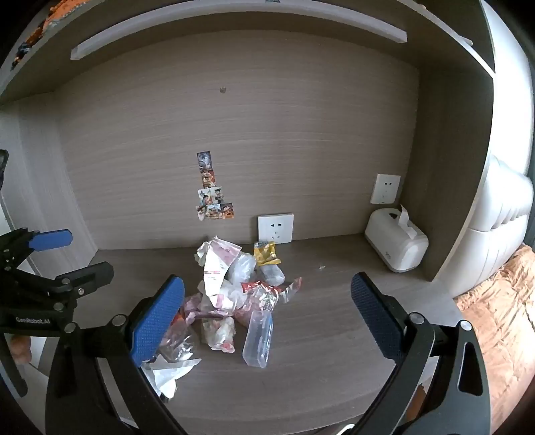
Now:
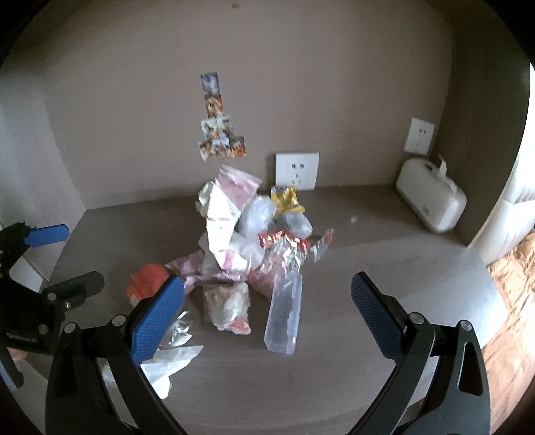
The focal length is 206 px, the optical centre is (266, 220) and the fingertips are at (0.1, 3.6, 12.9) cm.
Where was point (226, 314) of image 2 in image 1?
[217, 338]
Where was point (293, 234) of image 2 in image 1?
[268, 282]
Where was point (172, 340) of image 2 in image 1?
[178, 356]
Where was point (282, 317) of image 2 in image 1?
[255, 341]
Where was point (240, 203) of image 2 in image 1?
[228, 261]
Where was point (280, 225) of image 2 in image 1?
[259, 274]
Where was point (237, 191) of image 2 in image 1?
[225, 253]
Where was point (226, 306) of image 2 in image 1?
[218, 332]
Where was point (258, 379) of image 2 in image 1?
[240, 384]
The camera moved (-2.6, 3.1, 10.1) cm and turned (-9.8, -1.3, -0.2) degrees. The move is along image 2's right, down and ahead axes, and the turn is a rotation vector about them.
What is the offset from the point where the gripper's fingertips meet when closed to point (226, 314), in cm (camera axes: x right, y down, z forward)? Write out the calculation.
Match in image 1: (217, 338)
Lens distortion: too large to triangulate
Depth ≈ 20.0 cm
Right of the camera ≈ -4.2 cm
Down from the camera ≈ 10.0 cm
From the fingertips = (right, down, depth) − fingertips = (-4.2, 10.0, 20.0) − (0.1, 3.6, 12.9) = (-4.3, 6.4, 7.1) cm
Between the fingers? no
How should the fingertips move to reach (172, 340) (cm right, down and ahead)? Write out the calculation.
Match in image 1: (178, 356)
Lens distortion: too large to triangulate
Depth ≈ 19.7 cm
Right of the camera ≈ -11.3 cm
Down from the camera ≈ 14.4 cm
From the fingertips = (right, down, depth) − fingertips = (-11.3, 14.4, 19.7) − (0.1, 3.6, 12.9) = (-11.4, 10.8, 6.8) cm
Between the fingers? no
